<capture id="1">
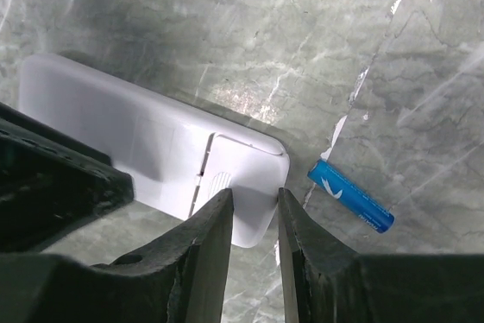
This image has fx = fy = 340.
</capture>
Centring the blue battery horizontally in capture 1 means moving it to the left.
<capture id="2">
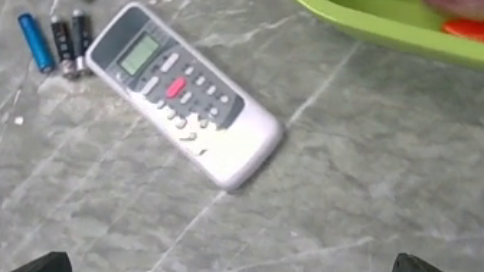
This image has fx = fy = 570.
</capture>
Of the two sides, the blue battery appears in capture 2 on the left.
